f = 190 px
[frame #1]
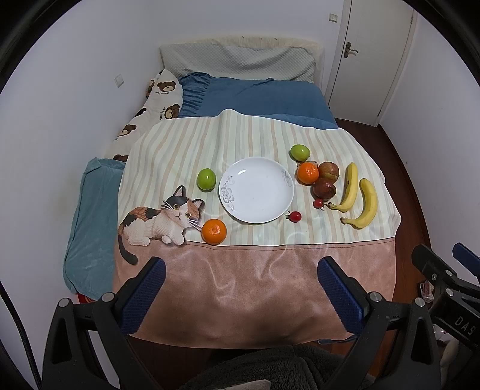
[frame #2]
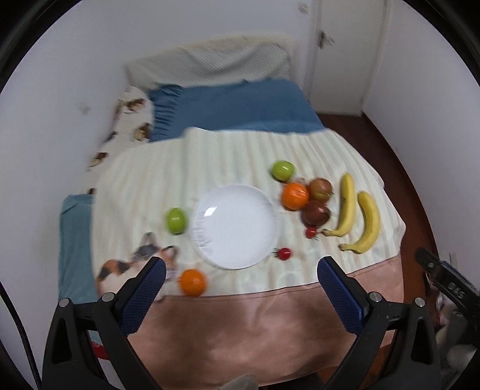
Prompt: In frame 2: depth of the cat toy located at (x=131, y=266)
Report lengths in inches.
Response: 11.6 inches

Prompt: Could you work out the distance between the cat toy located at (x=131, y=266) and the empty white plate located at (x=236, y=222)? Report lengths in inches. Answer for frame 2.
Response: 9.1 inches

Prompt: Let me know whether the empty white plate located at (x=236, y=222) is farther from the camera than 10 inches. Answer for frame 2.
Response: Yes

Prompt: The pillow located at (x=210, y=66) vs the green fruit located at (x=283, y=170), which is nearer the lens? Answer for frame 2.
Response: The green fruit

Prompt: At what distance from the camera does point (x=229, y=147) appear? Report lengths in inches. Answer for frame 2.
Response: 16.8 inches

